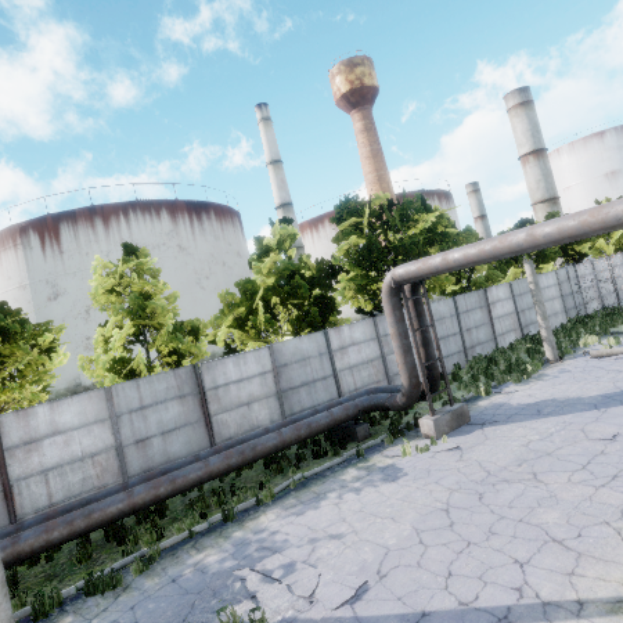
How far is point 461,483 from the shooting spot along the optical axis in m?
10.4

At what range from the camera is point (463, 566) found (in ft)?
24.4

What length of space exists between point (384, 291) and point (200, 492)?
8068mm

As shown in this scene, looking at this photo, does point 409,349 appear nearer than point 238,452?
No

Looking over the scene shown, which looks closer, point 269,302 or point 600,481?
point 600,481

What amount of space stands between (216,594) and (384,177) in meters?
68.9

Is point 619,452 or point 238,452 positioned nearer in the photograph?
point 619,452

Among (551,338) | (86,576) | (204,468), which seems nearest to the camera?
(86,576)

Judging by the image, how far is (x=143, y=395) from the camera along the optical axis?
14.1 m

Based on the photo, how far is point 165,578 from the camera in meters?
9.06

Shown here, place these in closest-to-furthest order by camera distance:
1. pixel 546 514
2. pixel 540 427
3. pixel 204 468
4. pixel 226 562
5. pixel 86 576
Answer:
pixel 546 514 → pixel 226 562 → pixel 86 576 → pixel 204 468 → pixel 540 427

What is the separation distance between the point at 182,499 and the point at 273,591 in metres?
6.56

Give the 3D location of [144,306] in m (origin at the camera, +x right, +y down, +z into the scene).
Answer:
(-6.40, -0.20, 16.71)

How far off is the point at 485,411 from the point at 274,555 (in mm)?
9301

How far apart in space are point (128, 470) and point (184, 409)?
8.00 ft

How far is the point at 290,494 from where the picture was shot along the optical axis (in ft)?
39.0

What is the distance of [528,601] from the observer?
6.39 m

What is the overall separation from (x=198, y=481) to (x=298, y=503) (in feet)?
8.85

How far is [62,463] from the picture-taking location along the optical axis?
41.2 ft

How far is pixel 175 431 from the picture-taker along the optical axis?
14514 mm

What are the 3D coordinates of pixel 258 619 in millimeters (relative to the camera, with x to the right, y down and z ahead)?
(-806, 4552, 6734)

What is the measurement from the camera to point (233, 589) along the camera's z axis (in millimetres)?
8050

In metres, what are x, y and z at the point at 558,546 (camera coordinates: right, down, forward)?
(3.96, 3.76, 7.44)
